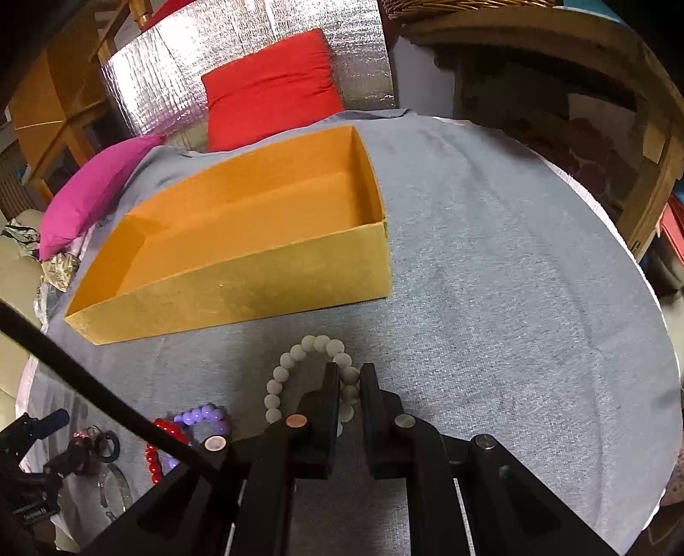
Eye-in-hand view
[INFO] distance from camera to pixel column 276, row 390: 6 in
[INFO] lens-to-pixel column 359, row 441 distance: 5 in
[INFO] pixel column 296, row 238 depth from viewpoint: 9 in
[INFO] pixel column 483, row 250 camera depth: 7 in
